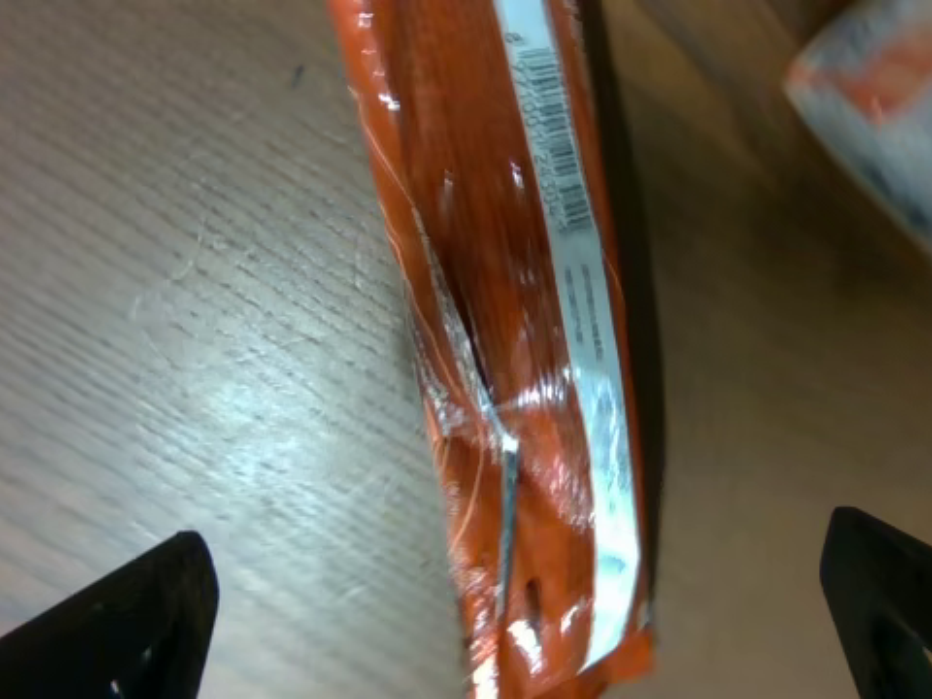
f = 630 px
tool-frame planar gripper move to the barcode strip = Right by 1 centimetre / up by 6 centimetres.
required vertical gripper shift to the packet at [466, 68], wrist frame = Up by 7 centimetres.
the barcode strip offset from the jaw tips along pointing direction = 5 centimetres.
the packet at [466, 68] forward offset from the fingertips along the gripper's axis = 5 centimetres.
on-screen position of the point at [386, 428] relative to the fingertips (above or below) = Above.
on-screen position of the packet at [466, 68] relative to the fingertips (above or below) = Above.
